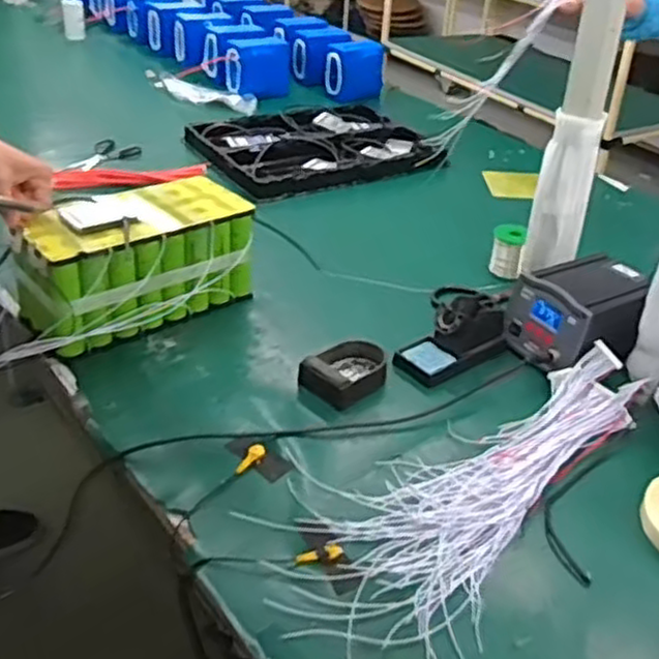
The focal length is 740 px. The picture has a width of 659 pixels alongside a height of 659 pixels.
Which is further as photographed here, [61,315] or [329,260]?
[329,260]

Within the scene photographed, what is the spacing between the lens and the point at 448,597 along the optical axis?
666 mm

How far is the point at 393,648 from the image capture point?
2.072 ft

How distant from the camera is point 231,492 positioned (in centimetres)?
76.6

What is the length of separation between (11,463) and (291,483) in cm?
121.3

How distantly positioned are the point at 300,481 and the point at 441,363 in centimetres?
25.0

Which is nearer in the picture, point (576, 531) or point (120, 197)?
point (576, 531)

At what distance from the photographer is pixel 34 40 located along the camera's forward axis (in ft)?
6.998

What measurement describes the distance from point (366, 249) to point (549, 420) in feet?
1.591

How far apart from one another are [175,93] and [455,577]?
4.499 ft

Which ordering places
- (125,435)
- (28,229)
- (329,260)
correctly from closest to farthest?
(125,435)
(28,229)
(329,260)

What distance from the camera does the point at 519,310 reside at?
96.3 centimetres

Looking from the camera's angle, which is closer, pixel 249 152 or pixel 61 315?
pixel 61 315

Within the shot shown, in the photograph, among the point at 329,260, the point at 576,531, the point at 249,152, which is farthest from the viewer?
the point at 249,152

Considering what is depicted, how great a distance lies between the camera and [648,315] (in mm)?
866

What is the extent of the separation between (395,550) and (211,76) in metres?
1.416

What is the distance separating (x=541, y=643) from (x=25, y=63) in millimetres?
2097

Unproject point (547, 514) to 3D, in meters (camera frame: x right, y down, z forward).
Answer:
(0.222, 0.184, 0.750)

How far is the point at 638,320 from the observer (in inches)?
35.14

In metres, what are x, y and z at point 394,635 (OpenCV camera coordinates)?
(0.057, 0.245, 0.639)

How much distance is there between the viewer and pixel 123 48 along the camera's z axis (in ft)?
6.559

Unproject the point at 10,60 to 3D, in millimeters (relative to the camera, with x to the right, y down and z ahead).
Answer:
(-894, -774, 2163)

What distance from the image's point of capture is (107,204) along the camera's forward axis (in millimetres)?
961
